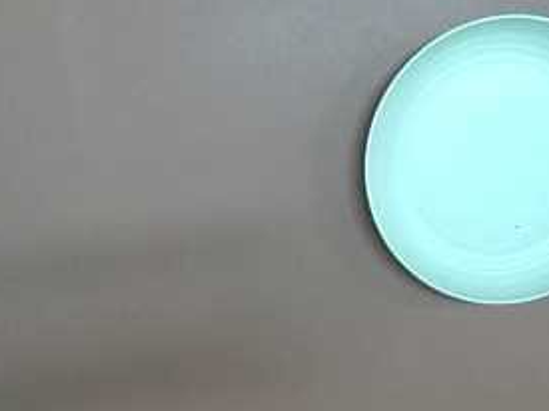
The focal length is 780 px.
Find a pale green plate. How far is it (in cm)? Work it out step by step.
Position in the image: (508, 136)
Endpoints: (507, 16), (507, 302)
Apparent size = 302 - 16 = 286 px
Actual size ~ 22.5 cm
Distance = focal length * actual size / apparent size = 780 * 22.5 / 286 = 61.4 cm
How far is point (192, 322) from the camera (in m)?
0.652
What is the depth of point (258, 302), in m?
0.648
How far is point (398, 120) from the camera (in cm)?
60.5
